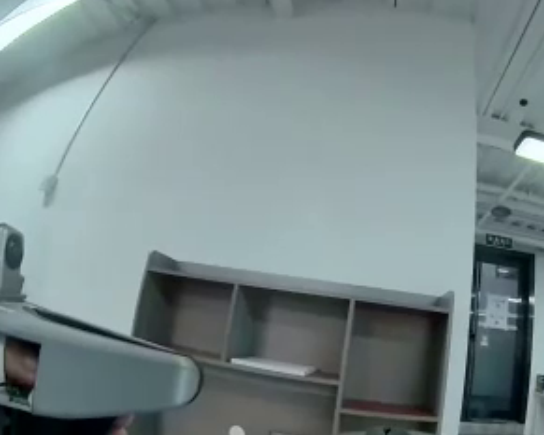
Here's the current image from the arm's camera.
**Give the pixel coordinates of the grey open-shelved hutch.**
<286, 327>

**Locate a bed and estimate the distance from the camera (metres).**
I can't tell, because I don't see any bed.

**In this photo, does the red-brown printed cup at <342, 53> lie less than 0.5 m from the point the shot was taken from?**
I don't see a red-brown printed cup.

**what depth is the spot at pixel <277, 36> at
Use a full sentence.**
The spot at pixel <277, 36> sits 1.44 m from the camera.

